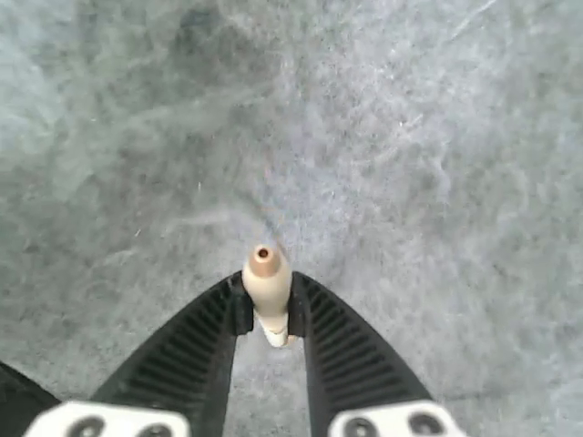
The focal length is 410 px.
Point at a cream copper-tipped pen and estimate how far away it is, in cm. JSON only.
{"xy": [266, 273], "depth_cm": 11.3}
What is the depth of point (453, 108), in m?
0.20
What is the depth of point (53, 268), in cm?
22.6
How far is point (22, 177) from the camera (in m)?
0.21
